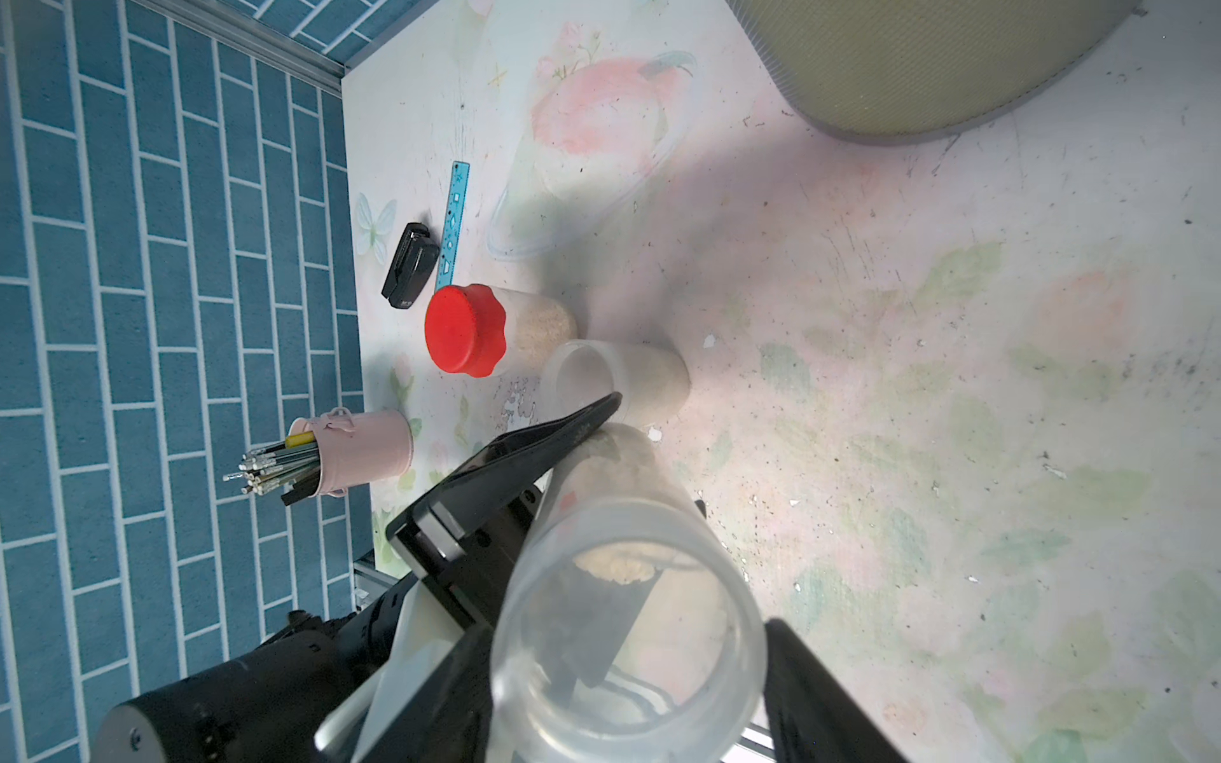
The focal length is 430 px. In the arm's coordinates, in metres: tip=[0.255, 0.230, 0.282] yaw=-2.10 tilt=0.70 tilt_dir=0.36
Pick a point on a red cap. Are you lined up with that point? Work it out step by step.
Red cap: pixel (467, 330)
Spot straight below the gripper: (818, 455)
Gap right in the image ≈ -0.231 m
Gap up in the image ≈ 0.086 m
Image right, in the arm's axes = (cos(yaw), sin(yaw)) = (cos(-2.10), sin(-2.10)) = (-0.505, -0.863)
Image up, in the arm's axes = (-sin(yaw), cos(yaw)) = (0.863, -0.505)
Move = gap right × image right + gap up × image up = -0.231 × (-0.505, -0.863) + 0.086 × (0.863, -0.505) = (0.191, 0.156) m
Goal = tip + move = (0.255, 0.230) + (0.191, 0.156) = (0.446, 0.386) m
Length of the move = √(0.191² + 0.156²) = 0.247 m
Lined up (within 0.02 m)? 0.247 ≥ 0.02, so no
